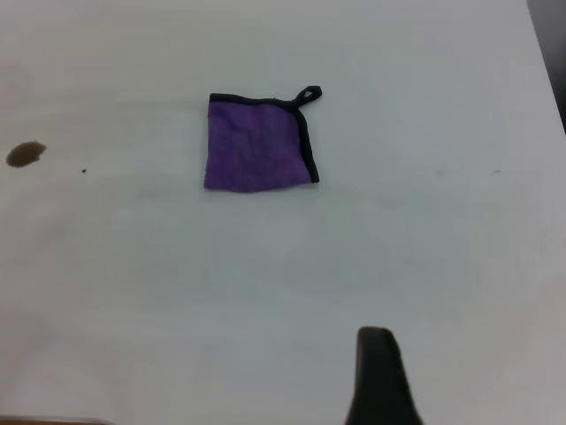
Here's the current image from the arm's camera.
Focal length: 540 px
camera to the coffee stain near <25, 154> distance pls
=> The camera is 56.8 cm from the coffee stain near <25, 154>.
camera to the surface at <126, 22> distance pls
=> The camera is 66.4 cm from the surface at <126, 22>.
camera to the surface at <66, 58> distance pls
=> The camera is 63.4 cm from the surface at <66, 58>.
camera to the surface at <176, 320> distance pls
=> The camera is 48.4 cm from the surface at <176, 320>.
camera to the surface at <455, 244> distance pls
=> The camera is 52.5 cm from the surface at <455, 244>.
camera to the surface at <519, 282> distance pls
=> The camera is 50.7 cm from the surface at <519, 282>.
